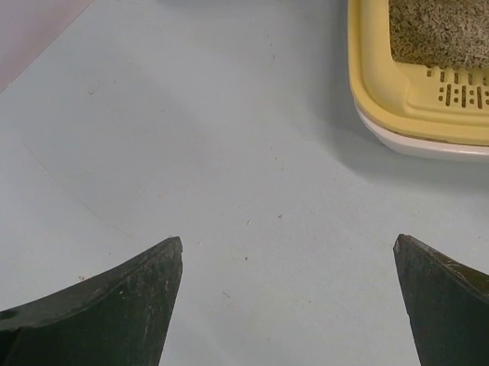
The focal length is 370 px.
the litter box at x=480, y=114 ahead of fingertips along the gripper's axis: 7 inches
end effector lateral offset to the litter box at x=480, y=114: 6 inches right
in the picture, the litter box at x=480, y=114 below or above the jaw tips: above
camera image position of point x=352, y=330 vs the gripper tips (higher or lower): lower
